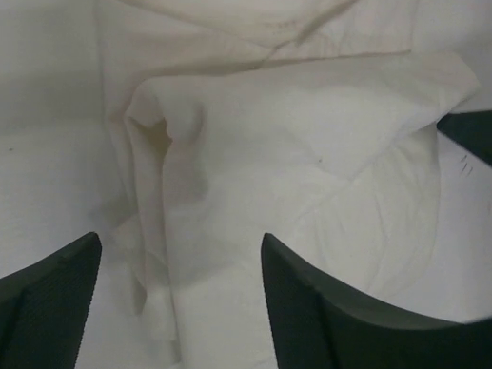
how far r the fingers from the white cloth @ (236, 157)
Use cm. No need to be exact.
The gap is 7 centimeters.

